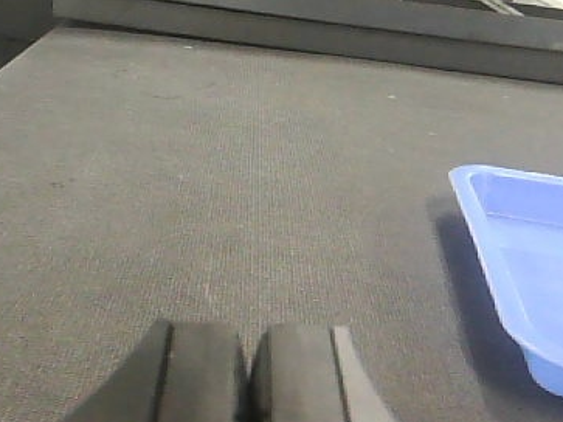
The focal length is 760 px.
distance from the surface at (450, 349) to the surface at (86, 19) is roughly 713 mm
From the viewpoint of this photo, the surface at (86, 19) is 950 mm away.
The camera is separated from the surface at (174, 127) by 666 mm.
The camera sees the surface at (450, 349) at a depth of 403 mm.
